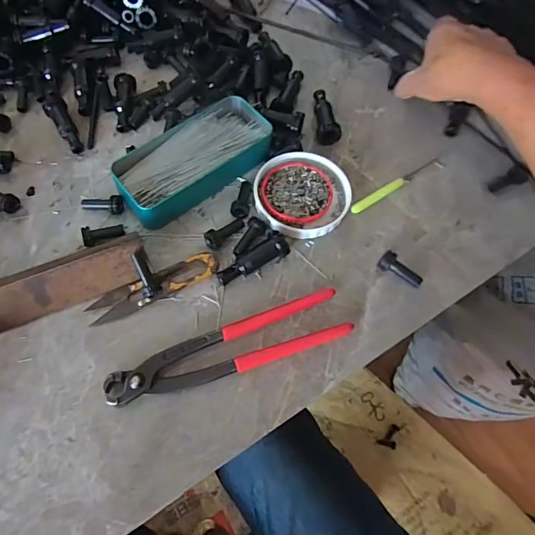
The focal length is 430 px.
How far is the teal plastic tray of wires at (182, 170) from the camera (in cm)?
40.5
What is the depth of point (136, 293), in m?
0.363
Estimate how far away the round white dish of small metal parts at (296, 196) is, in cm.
40.1
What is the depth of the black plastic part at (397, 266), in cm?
36.4
